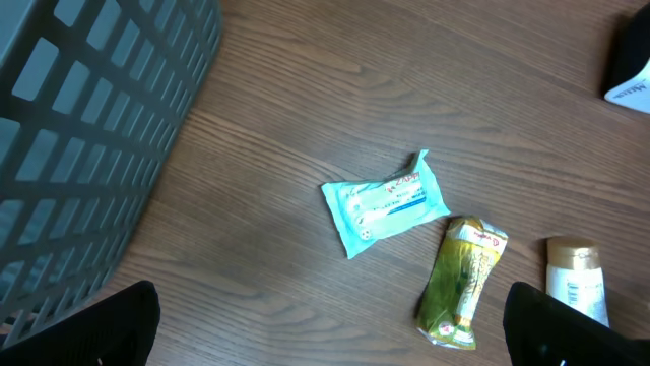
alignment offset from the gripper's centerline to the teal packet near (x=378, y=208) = Right: 55 mm, down: 106 mm.
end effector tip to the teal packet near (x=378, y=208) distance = 261 mm.
